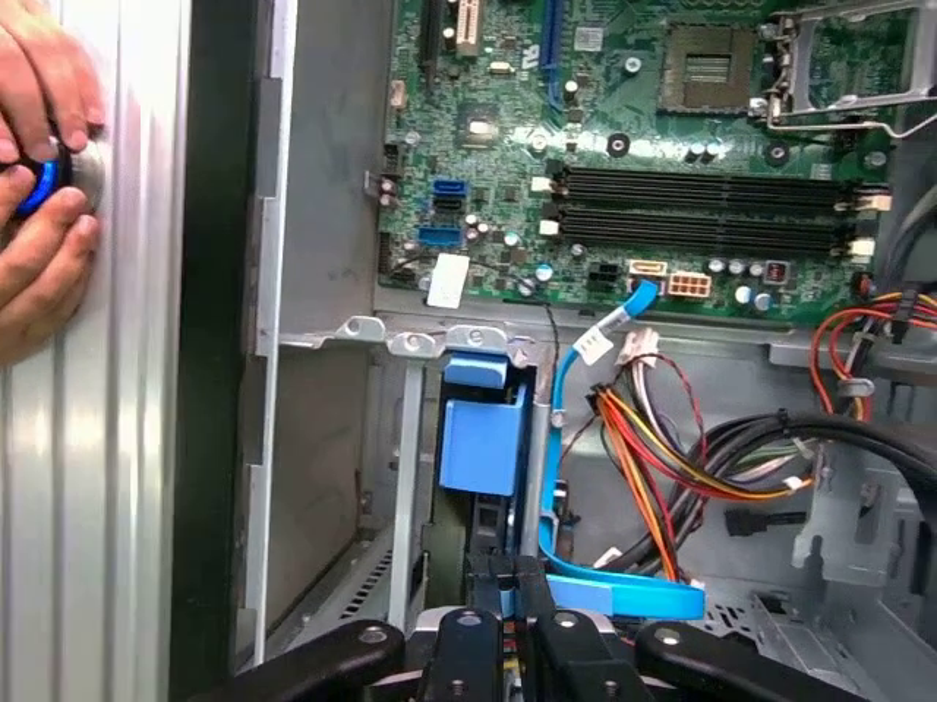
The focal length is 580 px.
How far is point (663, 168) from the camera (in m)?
0.287
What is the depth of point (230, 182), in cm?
15.6
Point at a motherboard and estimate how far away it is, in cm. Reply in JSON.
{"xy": [583, 146], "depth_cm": 29.1}
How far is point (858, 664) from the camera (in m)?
0.258
